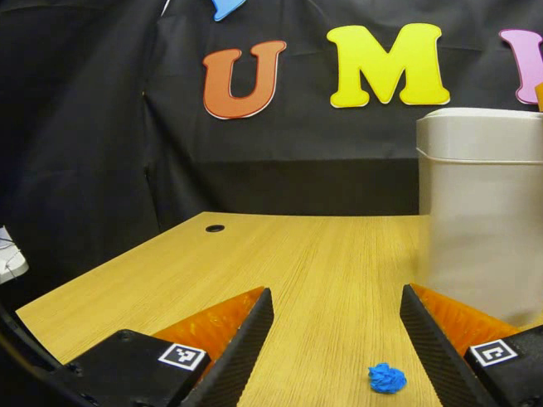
The range offset of the spot at pixel column 207, row 51 beyond the blue crumpled paper at pixel column 386, row 378 is 554 mm.
The difference in camera distance, the wooden desk at pixel column 309, row 268 minus the white garbage bin at pixel column 503, row 210, is 297 mm.
In the comparison between the spot at pixel column 387, row 95 and the spot at pixel column 231, row 97, the closer to the camera is the spot at pixel column 387, row 95.
The scene depth at the spot at pixel column 290, row 314 is 337 mm.
The picture puts the spot at pixel column 113, row 170 at a depth of 770 mm.
When the spot at pixel column 485, row 207 and the spot at pixel column 310, row 89 are compared by distance to the camera, the closer is the spot at pixel column 485, row 207.
A straight line from the blue crumpled paper at pixel column 386, row 378 to the wooden desk at pixel column 309, row 268 would be 281 mm long.
